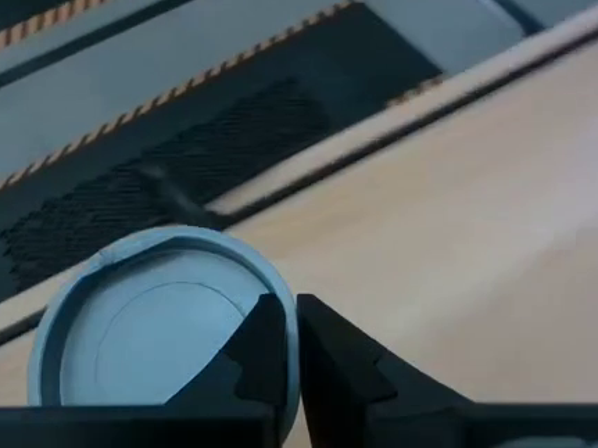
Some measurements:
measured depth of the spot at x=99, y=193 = 61.1 centimeters
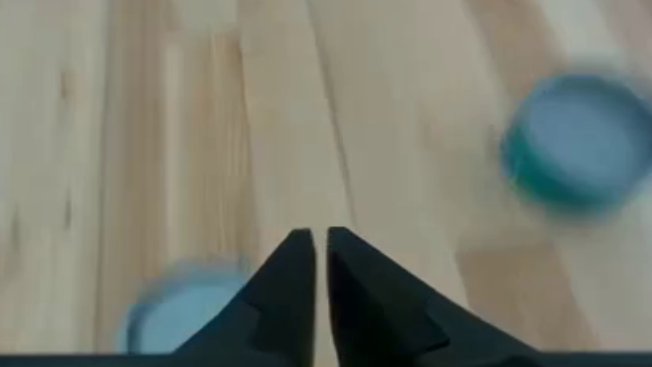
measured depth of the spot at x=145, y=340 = 22.1 centimeters
